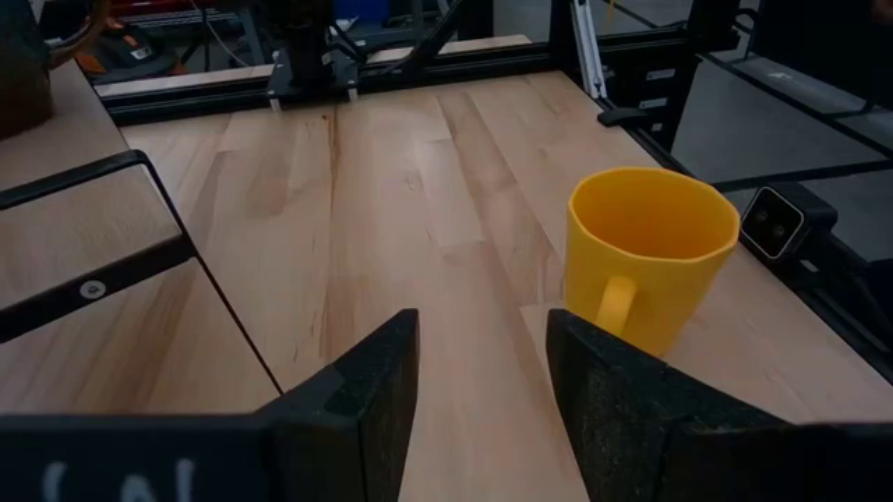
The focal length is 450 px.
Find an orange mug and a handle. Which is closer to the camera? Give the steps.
Orange mug: pixel (652, 222), depth ≈ 29.0 cm
Handle: pixel (618, 297), depth ≈ 21.9 cm
Comparison: 21.9 < 29.0
Answer: handle
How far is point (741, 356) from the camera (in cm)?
28.5
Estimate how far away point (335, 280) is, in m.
0.356
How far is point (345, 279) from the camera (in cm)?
35.6
